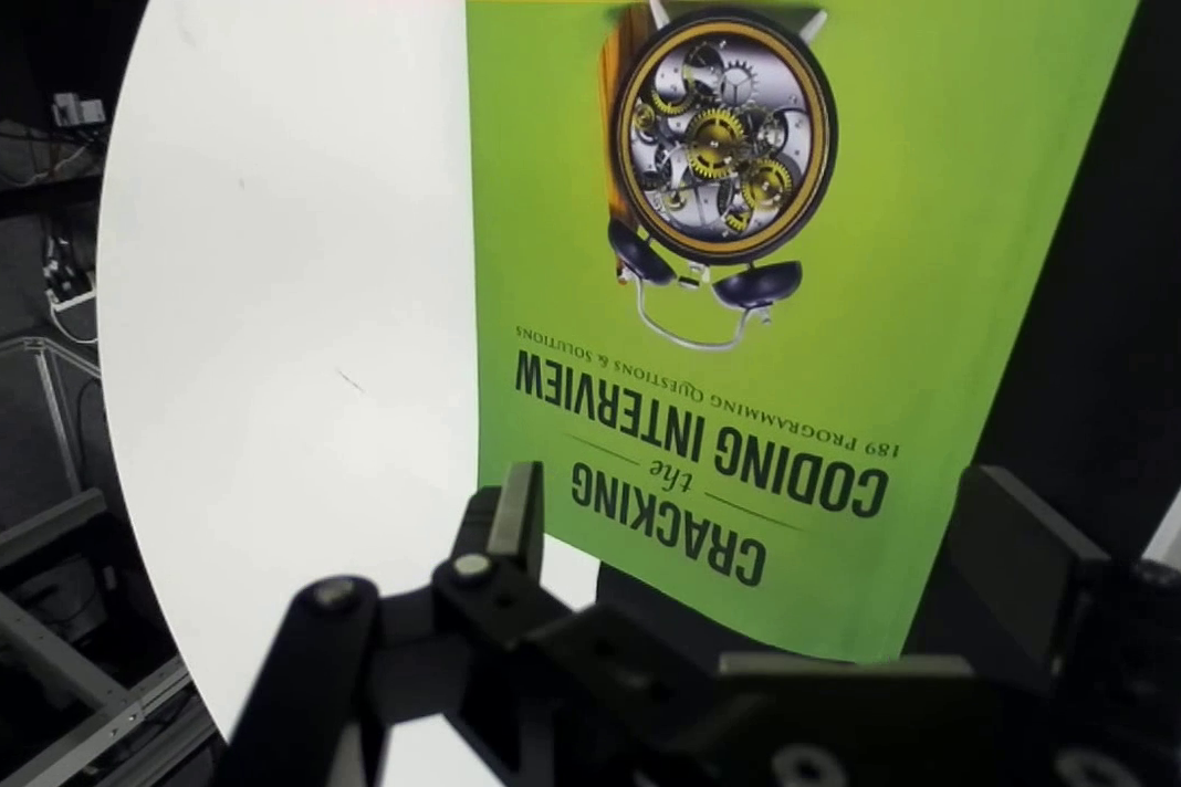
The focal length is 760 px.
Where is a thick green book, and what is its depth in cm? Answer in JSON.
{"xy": [784, 298], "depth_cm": 21.5}
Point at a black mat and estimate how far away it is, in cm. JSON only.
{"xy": [1106, 276], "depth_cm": 21.7}
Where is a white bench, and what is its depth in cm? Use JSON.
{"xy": [285, 333], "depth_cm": 42.0}
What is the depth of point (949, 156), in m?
0.18
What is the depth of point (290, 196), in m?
0.37
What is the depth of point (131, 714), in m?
1.83
